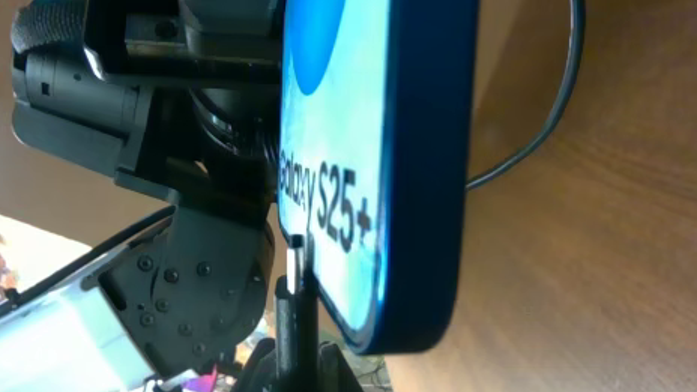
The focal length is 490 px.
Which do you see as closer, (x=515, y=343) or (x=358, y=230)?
(x=358, y=230)

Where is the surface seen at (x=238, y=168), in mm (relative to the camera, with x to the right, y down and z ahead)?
(-47, -12, 204)

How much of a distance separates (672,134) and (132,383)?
39.6 cm

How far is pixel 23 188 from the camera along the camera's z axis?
75.9 centimetres

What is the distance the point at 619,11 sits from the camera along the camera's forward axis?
1.627 feet

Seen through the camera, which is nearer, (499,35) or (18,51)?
(18,51)

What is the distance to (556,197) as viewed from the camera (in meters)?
0.495

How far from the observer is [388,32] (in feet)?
0.131

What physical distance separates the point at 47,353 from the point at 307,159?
0.640 feet

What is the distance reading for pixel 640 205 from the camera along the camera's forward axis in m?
0.386

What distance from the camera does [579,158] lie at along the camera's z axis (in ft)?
1.577

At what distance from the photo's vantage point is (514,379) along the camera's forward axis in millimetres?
461

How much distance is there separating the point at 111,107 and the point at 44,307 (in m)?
0.093

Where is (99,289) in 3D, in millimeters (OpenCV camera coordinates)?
(-105, 39, 198)

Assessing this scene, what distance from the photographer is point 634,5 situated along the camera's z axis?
47.8 centimetres

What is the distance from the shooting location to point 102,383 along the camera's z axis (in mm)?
207

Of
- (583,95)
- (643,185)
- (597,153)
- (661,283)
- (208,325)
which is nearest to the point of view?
(208,325)

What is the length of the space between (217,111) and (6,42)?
0.788m

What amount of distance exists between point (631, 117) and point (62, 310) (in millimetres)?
442

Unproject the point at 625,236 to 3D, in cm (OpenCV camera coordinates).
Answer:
(21.0, 3.1, 38.8)

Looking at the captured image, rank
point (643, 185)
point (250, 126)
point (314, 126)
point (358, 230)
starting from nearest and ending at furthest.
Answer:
point (358, 230) → point (314, 126) → point (250, 126) → point (643, 185)

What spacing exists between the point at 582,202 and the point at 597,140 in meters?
0.059

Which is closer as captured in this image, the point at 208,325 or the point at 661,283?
the point at 208,325
